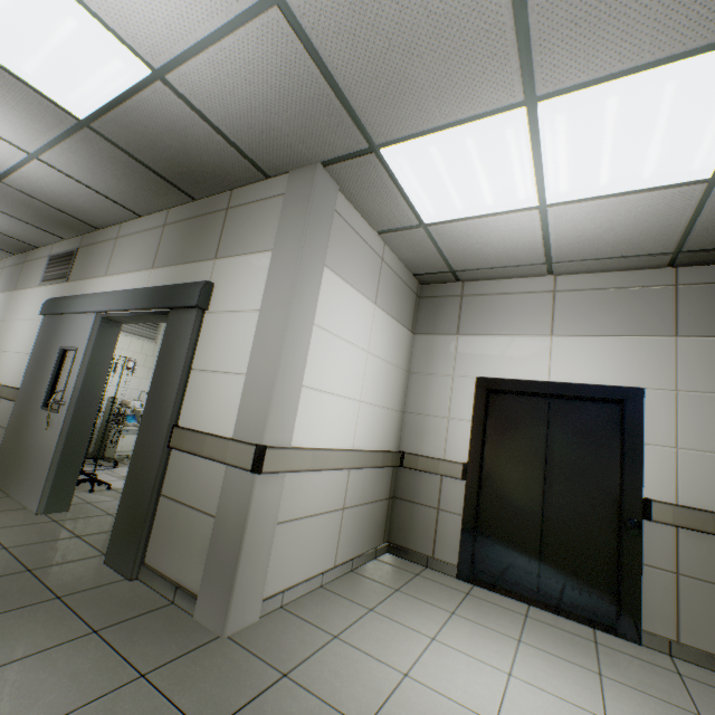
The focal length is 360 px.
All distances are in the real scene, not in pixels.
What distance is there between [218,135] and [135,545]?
10.2ft

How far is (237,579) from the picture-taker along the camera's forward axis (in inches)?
88.0

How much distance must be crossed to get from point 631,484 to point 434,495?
1.83 meters

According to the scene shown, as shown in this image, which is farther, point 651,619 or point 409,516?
point 409,516

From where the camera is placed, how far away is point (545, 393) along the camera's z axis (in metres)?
3.69

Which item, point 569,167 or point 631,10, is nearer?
point 631,10

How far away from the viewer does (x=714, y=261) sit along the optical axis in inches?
126

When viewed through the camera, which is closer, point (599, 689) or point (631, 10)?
point (631, 10)

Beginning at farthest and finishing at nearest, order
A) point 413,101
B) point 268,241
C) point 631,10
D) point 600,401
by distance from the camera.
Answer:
point 600,401 > point 268,241 > point 413,101 > point 631,10

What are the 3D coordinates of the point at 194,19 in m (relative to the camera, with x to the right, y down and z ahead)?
(-0.84, -1.75, 1.85)

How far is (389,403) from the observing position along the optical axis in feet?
13.3

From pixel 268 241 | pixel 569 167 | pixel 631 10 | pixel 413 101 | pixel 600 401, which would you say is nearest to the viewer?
pixel 631 10

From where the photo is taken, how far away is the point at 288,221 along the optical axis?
2.76 m

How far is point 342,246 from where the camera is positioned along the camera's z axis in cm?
312

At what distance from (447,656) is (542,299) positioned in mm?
3350

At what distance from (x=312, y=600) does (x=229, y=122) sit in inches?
141

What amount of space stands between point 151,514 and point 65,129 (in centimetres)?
310

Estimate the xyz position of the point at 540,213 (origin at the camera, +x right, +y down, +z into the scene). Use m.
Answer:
(1.51, -1.19, 2.95)

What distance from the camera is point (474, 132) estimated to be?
226 cm

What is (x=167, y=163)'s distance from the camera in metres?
3.05

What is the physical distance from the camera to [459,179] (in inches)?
106

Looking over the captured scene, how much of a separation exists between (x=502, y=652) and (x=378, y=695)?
3.58ft

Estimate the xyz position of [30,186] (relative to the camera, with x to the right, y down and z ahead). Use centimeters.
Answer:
(-346, -181, 378)
